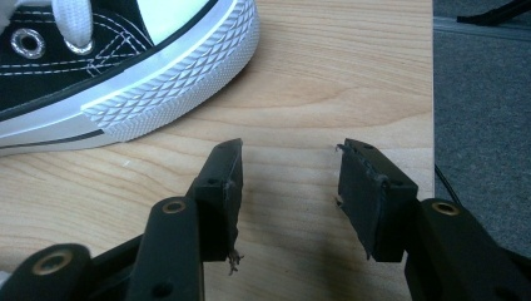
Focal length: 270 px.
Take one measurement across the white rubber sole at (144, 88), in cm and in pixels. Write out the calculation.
Real size ~ 12.2 cm
Endpoints: (34, 151), (258, 25)
Size in the image = sqrt((258 - 34)**2 + (151 - 25)**2) = 257 px
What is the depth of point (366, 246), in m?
0.08
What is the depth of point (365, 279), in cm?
9.5
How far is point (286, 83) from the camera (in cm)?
14.3
